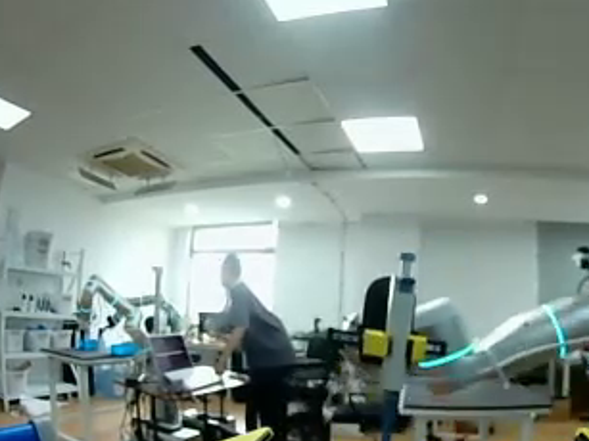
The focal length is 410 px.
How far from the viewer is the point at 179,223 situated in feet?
20.72

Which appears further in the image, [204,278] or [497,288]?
[204,278]

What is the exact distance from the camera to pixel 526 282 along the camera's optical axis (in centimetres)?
461.7

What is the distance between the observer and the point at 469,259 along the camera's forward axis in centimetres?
494.3

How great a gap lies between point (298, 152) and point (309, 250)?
2.11 meters

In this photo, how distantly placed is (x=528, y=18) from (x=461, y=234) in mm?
3788

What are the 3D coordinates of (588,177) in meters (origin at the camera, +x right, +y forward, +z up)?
(2.771, 3.200, 0.530)

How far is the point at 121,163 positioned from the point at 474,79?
3.48 meters

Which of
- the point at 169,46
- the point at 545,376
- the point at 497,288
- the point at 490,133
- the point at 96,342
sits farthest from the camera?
the point at 497,288

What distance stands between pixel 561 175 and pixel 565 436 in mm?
2614

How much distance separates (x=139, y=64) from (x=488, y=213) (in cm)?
432.1

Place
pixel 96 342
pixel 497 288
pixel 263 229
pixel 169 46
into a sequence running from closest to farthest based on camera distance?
pixel 169 46, pixel 96 342, pixel 497 288, pixel 263 229

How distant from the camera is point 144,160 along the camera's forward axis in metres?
4.05

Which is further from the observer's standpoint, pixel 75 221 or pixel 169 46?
pixel 75 221

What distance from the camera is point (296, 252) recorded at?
5.70 m

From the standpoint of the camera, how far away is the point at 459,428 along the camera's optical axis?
3.26 meters

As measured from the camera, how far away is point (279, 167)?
428.9cm

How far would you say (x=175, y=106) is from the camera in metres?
3.02

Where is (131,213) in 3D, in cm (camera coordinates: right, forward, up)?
(-243.8, 570.4, 17.7)

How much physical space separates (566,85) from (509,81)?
392 mm

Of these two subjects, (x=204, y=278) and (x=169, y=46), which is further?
(x=204, y=278)

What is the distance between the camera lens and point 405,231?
5.31 m

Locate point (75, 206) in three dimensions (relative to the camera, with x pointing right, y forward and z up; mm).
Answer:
(-2904, 4789, 299)
